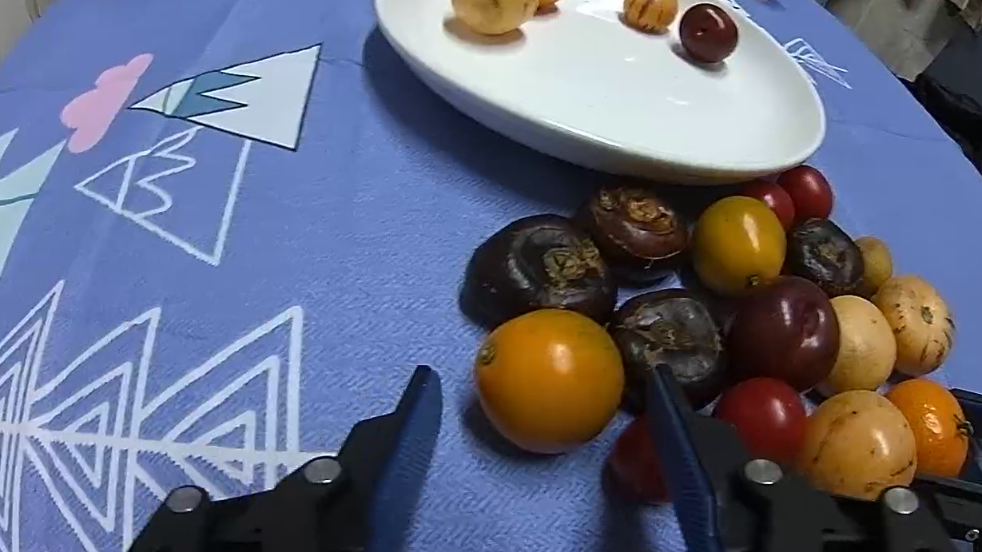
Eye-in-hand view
the orange-yellow tomato located at (549, 370) width estimate: 37 millimetres.
the orange-yellow tomato located at (549, 370) or the white plate farther away: The white plate.
the speckled yellow fruit located at (495, 1) distance from viewpoint: 224 millimetres.
